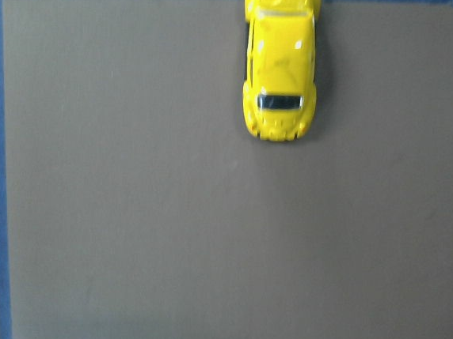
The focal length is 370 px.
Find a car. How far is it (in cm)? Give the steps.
Pixel: (280, 16)
Opposite edges: (246, 63), (314, 65)
Span in pixels = sqrt((314 - 246)^2 + (65 - 63)^2) = 68 px
Actual span ≈ 4.1 cm
Distance = focal length * actual span / span in pixels = 370 * 4.1 / 68 = 22.3 cm
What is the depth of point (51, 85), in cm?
25.7
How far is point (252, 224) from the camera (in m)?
0.258
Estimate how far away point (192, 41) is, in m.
0.251
